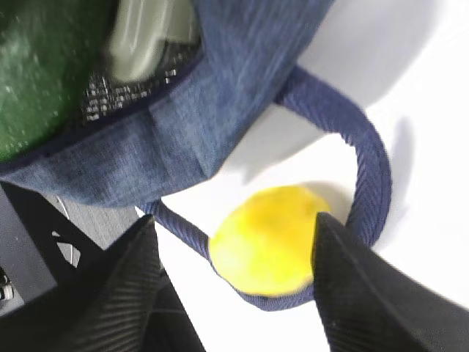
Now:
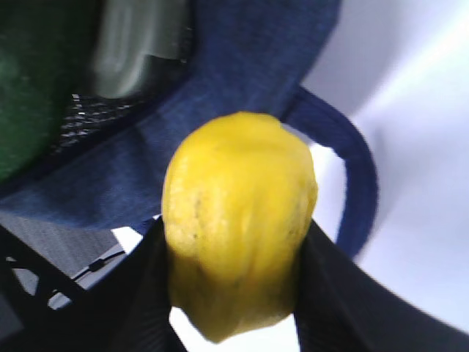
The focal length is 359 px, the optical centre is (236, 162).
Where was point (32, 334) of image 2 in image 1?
on the gripper
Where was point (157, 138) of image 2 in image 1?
[167, 122]
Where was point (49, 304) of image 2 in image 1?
hidden
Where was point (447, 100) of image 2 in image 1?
out of view
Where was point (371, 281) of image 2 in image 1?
on the gripper
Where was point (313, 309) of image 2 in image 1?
on the gripper
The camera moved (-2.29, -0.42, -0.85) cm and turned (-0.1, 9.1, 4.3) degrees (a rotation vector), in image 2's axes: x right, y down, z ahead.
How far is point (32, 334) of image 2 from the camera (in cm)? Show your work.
Match in image 1: it moves with the camera, so can't triangulate
Estimated depth: about 6.0 cm
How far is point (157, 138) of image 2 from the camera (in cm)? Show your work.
Match in image 1: (167, 122)
Lens distortion: small
With the camera's turn undone = (167, 122) rotated by (0.1, -9.1, -4.3) degrees = (102, 127)
Disparity in x = 102 - 157 = -55 px
Pixels from centre = 102 - 236 = -134 px
Depth = (focal length * move right - pixels from centre * move ahead) / disparity = (359 * (-2.29) - (-134) * (-0.85)) / (-55) = (-822.11 - 113.9) / (-55) = -936.01 / (-55) = 17.0 cm
